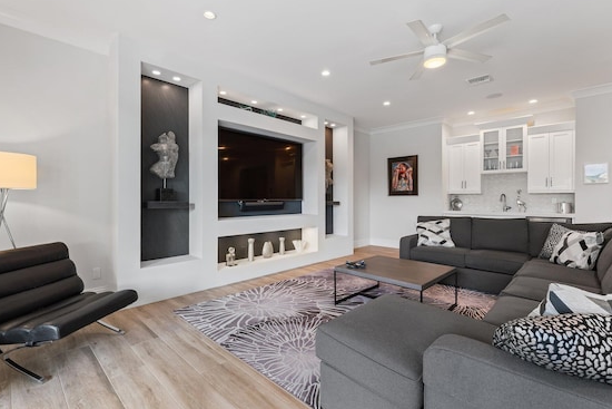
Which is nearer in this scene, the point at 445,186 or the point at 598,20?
the point at 598,20

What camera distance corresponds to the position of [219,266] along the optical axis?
4.04 metres

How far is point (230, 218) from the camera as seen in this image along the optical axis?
4.13 meters

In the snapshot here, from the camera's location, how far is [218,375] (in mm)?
1924

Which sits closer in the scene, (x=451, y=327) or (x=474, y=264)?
(x=451, y=327)

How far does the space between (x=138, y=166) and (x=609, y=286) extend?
165 inches

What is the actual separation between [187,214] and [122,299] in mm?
1561

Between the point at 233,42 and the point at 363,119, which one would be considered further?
the point at 363,119

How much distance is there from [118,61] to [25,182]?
1486 millimetres

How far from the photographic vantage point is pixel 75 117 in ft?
9.77

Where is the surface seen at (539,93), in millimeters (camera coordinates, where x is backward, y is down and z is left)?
(-4796, -1745, -3643)

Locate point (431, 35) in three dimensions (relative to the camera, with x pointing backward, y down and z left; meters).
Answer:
(-2.72, -1.53, -1.13)

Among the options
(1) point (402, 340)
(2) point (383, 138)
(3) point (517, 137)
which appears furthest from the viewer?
(2) point (383, 138)

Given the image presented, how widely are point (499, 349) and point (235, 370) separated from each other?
1597 mm

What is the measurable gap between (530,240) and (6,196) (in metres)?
5.56

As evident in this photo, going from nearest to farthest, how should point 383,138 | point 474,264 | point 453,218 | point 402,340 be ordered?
point 402,340, point 474,264, point 453,218, point 383,138

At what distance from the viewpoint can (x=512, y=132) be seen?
5553 mm

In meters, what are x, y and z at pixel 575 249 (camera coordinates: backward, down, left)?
(-3.16, 0.46, -2.76)

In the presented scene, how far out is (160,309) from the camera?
2.98 m

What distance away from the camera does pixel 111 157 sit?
3124 millimetres

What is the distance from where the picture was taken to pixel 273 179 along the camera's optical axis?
4833mm

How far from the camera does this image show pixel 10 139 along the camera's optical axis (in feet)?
8.54

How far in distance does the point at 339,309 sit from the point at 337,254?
8.60ft
